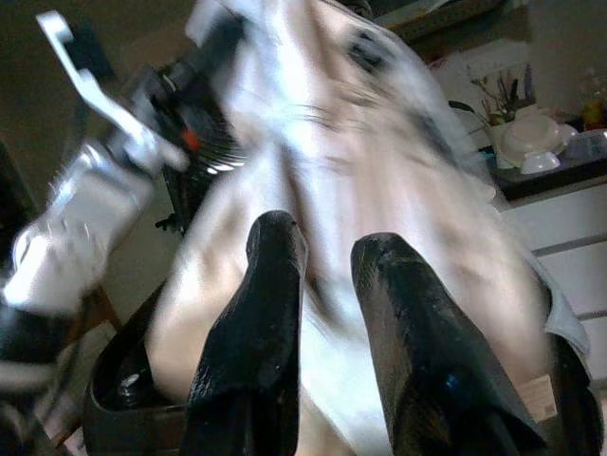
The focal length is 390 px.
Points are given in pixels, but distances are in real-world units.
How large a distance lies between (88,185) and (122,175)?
0.084ft

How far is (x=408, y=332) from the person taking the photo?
6.3 cm

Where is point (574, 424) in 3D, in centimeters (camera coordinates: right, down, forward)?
(27.1, 20.1, 38.4)

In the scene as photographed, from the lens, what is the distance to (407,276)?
0.076 m

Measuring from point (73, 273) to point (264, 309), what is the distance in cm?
28.0

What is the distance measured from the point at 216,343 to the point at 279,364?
0.035 ft

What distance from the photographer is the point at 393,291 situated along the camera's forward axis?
7.3cm

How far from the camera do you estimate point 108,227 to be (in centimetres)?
29.9

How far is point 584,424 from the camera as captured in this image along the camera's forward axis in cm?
38.4

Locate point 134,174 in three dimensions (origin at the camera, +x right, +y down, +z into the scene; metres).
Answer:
(-0.136, -0.039, 0.308)

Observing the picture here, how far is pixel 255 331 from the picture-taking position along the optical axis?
61 mm

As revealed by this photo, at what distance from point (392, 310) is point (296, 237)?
3.3 centimetres

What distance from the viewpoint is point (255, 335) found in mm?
60

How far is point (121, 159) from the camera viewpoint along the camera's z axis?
29.8 centimetres

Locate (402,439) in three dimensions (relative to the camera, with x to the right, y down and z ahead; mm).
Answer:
(17, 36, 64)

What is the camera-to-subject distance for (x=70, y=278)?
11.29 inches
